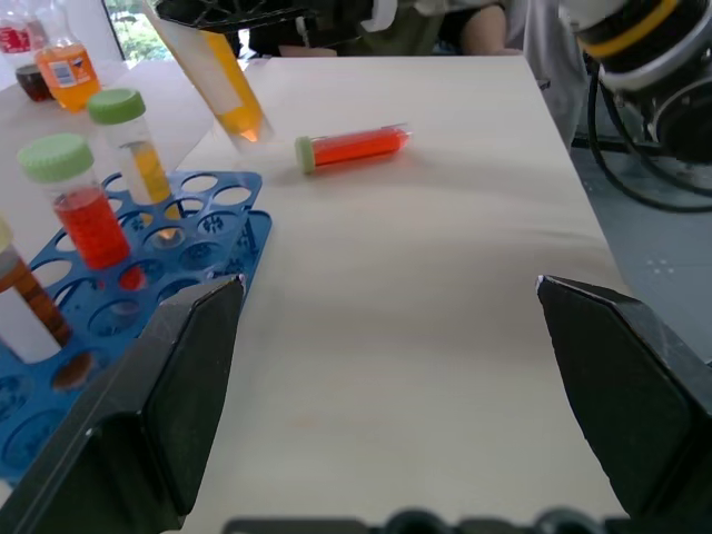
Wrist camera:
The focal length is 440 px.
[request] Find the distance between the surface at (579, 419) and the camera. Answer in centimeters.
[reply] 8.4 centimeters
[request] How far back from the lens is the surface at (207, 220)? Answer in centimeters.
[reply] 30.8 centimeters
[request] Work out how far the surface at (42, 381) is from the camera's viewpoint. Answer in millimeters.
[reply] 210 millimeters
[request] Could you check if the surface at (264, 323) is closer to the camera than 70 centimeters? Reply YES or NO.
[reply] YES
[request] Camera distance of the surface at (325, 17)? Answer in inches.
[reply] 8.2 inches
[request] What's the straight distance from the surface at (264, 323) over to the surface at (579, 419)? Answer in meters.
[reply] 0.235 meters
